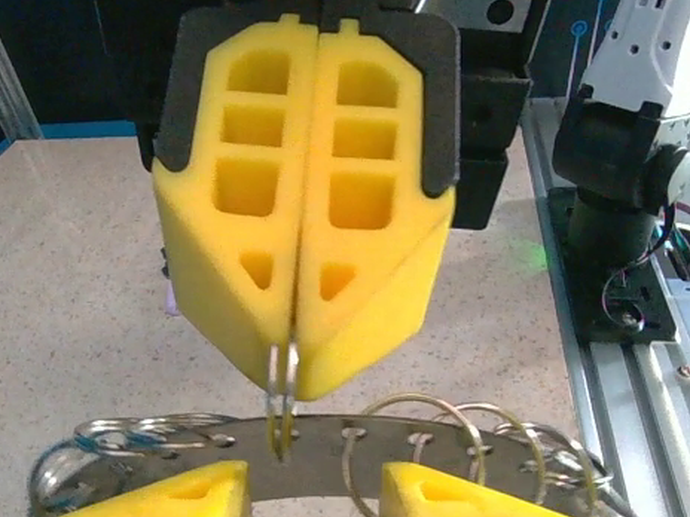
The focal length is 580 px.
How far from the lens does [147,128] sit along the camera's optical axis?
0.153m

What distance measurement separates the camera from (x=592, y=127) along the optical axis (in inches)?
16.76

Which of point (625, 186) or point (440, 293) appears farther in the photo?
point (440, 293)

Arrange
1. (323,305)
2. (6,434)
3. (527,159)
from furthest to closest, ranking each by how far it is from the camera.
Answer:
1. (527,159)
2. (6,434)
3. (323,305)

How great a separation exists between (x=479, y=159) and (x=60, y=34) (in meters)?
0.811

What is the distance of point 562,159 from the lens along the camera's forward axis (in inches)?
17.65

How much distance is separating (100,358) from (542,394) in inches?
13.78

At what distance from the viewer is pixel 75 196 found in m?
0.683

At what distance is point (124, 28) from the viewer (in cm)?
12.8

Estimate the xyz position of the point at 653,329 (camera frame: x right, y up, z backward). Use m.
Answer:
(0.230, -0.053, -0.444)

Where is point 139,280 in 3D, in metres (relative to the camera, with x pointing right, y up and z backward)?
(-0.200, -0.021, -0.549)

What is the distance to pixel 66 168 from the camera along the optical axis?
743 mm

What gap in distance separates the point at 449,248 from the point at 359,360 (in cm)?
46.2

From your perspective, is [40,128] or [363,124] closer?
[363,124]

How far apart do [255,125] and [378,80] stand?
0.079 feet

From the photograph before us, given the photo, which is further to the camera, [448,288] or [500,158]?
[448,288]

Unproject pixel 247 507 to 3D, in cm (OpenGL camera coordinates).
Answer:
(-1.6, -4.0, -9.0)

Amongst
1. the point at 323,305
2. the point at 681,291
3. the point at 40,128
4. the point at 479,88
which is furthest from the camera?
the point at 40,128

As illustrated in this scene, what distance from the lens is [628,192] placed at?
1.382 ft

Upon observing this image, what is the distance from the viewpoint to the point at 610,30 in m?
0.405

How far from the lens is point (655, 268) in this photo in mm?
504

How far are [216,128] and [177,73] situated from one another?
0.047ft

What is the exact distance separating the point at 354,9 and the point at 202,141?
0.040 m
